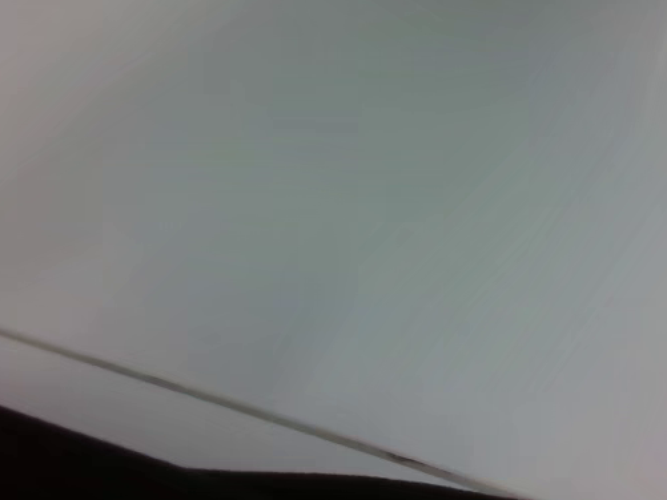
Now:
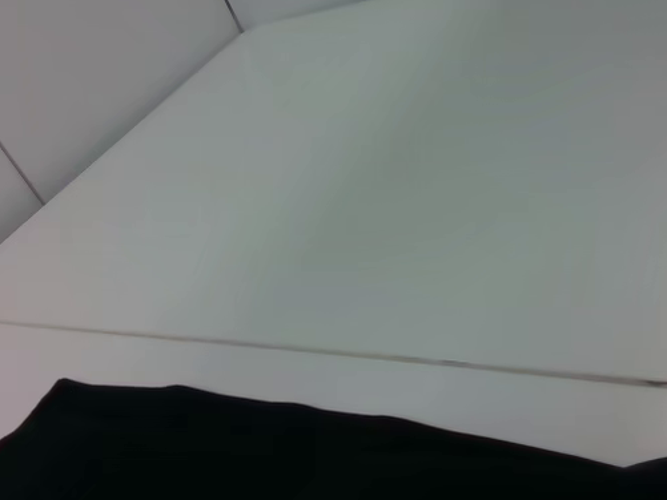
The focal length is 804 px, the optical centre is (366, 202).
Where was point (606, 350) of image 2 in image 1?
[349, 404]
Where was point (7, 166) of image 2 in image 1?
out of view
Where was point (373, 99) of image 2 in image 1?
[132, 21]
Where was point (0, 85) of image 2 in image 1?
out of view
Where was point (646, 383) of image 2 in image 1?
[387, 456]
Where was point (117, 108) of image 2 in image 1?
out of view
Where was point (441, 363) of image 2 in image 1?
[147, 380]
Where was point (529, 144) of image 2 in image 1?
[304, 132]
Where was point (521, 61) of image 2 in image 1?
[311, 36]
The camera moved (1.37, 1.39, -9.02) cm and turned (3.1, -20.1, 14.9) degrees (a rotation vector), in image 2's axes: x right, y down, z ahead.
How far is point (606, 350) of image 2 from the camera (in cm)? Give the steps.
In image 1: (349, 404)
Lens distortion: small
With the camera's turn undone = (349, 404) rotated by (-3.1, 20.1, -14.9) degrees = (705, 425)
Shift in x = 705 − 606 = 99 px
Pixels from centre = 705 − 366 = 339 px
Depth = (focal length × move right − pixels from centre × move ahead) ÷ shift = (804 × 1.37 − 339 × (-9.02)) ÷ 99 = (1101.48 − (-3057.78)) ÷ 99 = 4159.26 ÷ 99 = 42.0 cm
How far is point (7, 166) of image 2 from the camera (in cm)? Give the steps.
In image 1: out of view, so can't triangulate
Depth by eye ≈ 91.7 cm
